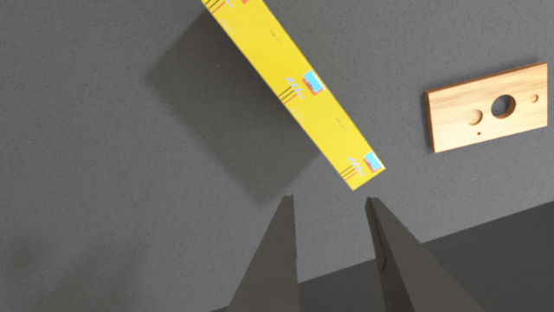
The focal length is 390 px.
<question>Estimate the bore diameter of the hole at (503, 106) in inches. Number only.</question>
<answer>1</answer>
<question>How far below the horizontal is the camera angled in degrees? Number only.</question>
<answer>68</answer>
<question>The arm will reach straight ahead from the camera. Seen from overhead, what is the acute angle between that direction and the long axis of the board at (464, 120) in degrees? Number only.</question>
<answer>79</answer>
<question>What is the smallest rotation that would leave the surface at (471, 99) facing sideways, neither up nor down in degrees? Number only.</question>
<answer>90</answer>
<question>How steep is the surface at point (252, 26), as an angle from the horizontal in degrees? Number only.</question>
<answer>0</answer>
